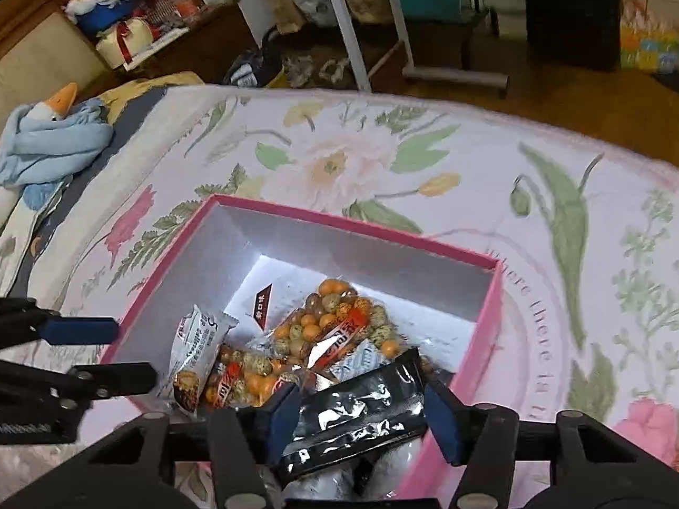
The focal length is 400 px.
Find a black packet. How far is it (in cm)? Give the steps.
Location: (372, 411)
Opposite edges: (336, 384), (362, 454)
Size in the image = sqrt((362 - 336)**2 + (454 - 384)**2) = 75 px
Physical size ~ 5.2 cm
Distance from the camera = focal length * physical size / size in the image = 400 * 5.2 / 75 = 27.7 cm
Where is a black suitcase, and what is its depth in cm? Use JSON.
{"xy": [569, 17], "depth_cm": 97.5}
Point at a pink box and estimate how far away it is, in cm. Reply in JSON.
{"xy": [440, 292], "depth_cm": 31.8}
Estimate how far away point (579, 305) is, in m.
0.315
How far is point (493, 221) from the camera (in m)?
0.384
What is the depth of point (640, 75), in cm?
106.2
